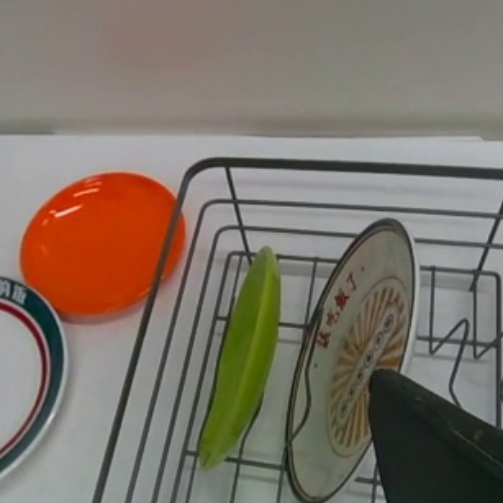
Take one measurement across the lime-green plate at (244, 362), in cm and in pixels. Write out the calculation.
Actual size ~ 12.8 cm
Edges: (219, 461), (273, 255)
Apparent size = sqrt((273 - 219)**2 + (461 - 255)**2) = 213 px
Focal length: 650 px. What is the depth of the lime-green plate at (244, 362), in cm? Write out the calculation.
Depth = focal length * actual size / apparent size = 650 * 12.8 / 213 = 39.1 cm
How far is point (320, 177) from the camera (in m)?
0.58
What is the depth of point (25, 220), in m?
0.62
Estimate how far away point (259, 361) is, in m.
0.36
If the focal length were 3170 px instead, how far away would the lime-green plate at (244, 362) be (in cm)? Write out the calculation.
Depth = focal length * actual size / apparent size = 3170 * 12.8 / 213 = 190.5 cm
